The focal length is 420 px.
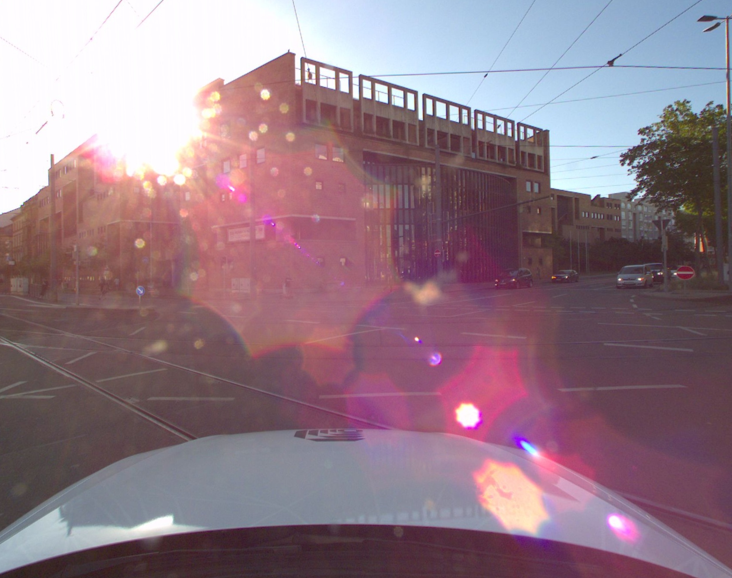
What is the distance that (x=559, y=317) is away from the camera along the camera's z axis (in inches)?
531

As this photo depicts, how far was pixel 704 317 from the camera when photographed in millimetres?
12982

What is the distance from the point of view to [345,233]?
39.8 meters

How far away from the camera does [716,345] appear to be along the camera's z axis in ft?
28.2

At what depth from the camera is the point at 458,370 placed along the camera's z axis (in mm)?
6560

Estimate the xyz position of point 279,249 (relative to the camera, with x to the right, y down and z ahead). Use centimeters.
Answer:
(-759, -336, 3537)

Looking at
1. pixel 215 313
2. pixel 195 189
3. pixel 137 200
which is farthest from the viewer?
pixel 137 200

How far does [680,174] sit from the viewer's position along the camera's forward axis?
3187 centimetres

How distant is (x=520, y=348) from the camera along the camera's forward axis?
8.35 m

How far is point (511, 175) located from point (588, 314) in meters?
42.9

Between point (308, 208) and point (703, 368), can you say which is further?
point (308, 208)

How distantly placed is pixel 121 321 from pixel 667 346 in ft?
50.3

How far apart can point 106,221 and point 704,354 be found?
58568 mm

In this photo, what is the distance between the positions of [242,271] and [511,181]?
35930mm

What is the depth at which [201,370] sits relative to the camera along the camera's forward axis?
6.60 metres

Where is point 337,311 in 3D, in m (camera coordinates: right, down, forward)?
(-1.22, 0.89, 16.74)

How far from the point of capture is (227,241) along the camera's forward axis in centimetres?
4083

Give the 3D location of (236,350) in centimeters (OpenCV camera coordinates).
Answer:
(-267, 123, 835)

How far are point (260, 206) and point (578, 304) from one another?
27155 mm

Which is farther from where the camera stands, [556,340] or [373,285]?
[373,285]

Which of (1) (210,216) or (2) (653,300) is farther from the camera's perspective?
(1) (210,216)

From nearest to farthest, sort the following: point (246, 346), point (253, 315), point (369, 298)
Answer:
point (246, 346)
point (253, 315)
point (369, 298)

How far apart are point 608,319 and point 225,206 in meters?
34.8
